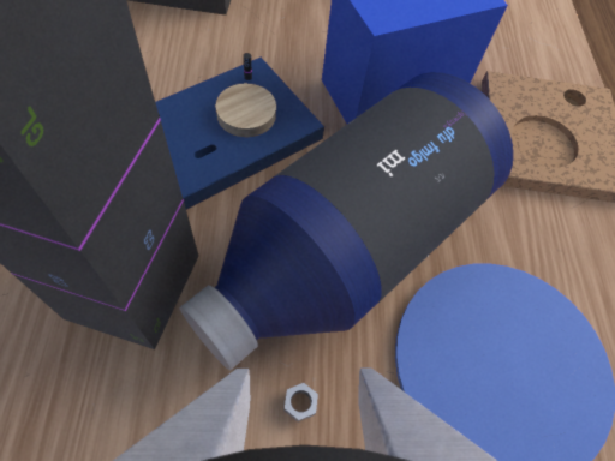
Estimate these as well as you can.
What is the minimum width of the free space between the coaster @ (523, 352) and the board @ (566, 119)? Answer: 5.1cm
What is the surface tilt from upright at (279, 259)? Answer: 54°
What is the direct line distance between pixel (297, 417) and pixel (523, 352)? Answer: 10.5cm
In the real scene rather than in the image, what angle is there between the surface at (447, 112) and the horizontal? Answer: 3°
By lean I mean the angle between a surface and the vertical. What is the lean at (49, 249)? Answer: 0°
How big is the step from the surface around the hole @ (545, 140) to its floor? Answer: 0.4cm
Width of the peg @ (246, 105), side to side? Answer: 3.2cm
